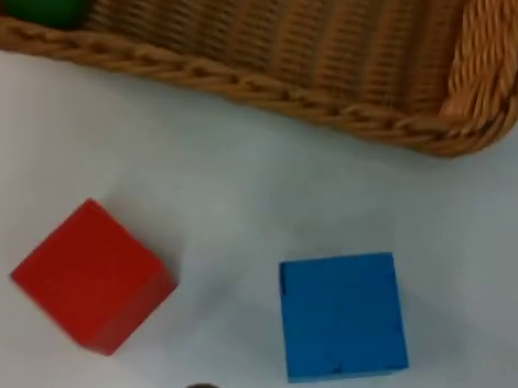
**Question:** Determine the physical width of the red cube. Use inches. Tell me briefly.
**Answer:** Around 2.4 in across.

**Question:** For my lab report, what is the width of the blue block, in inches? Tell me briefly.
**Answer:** 1.9 in or so.

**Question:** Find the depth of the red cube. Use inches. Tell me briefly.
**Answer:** 11.2 in from the camera.

